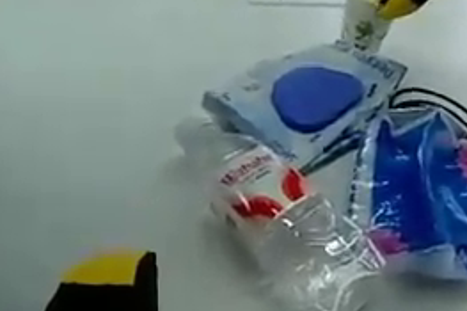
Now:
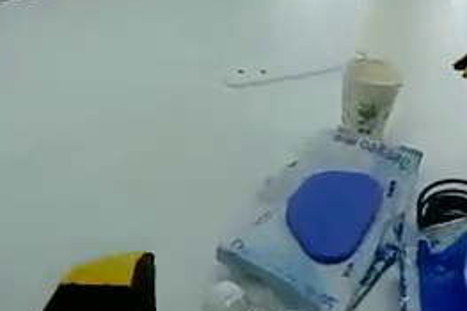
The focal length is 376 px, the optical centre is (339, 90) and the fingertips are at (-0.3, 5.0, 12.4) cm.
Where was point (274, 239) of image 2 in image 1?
[256, 103]
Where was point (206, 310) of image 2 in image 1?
[181, 138]
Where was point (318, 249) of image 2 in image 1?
[293, 117]
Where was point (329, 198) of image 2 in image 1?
[313, 86]
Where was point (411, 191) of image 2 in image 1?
[389, 94]
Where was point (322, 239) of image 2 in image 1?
[298, 111]
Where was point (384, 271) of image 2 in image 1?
[349, 149]
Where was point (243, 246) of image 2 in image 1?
[228, 98]
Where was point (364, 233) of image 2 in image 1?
[338, 116]
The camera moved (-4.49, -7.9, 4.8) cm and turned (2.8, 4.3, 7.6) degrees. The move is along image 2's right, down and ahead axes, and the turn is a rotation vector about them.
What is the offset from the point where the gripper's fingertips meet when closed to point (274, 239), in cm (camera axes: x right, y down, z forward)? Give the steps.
Match in image 1: (256, 103)
Lens distortion: too large to triangulate
Depth by eye: about 27.9 cm
Right of the camera: about -5.2 cm
Down from the camera: about 11.8 cm
Offset = (right, down, depth) - fingertips = (-5.2, 11.8, 27.9) - (-0.3, 5.0, 12.4) = (-4.9, 6.8, 15.5) cm
Would closing now pinch that exact spot? no
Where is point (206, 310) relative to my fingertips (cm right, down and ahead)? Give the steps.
Match in image 1: (181, 138)
Lens distortion: too large to triangulate
Depth by eye: about 19.2 cm
Right of the camera: about -8.2 cm
Down from the camera: about 13.5 cm
Offset = (right, down, depth) - fingertips = (-8.2, 13.5, 19.2) - (-0.3, 5.0, 12.4) = (-7.9, 8.5, 6.8) cm
Would closing now pinch that exact spot? no
